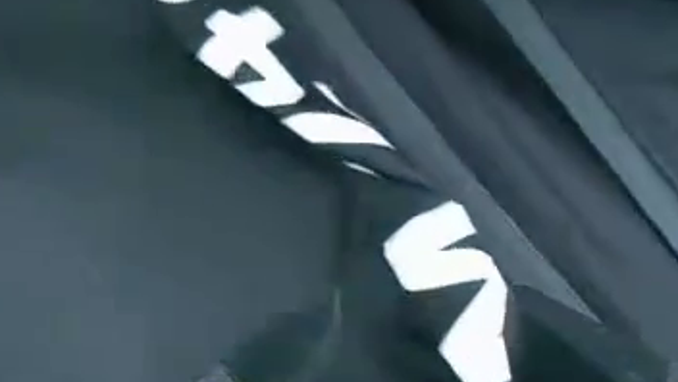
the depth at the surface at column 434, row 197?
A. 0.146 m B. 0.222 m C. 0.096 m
A. 0.146 m
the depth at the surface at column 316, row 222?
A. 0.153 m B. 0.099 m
A. 0.153 m
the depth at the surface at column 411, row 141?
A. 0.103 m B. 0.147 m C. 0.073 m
B. 0.147 m
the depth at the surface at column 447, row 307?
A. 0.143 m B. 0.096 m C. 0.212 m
A. 0.143 m
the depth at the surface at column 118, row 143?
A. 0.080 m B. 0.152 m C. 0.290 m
B. 0.152 m
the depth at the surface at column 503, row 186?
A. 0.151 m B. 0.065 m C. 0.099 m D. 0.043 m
A. 0.151 m
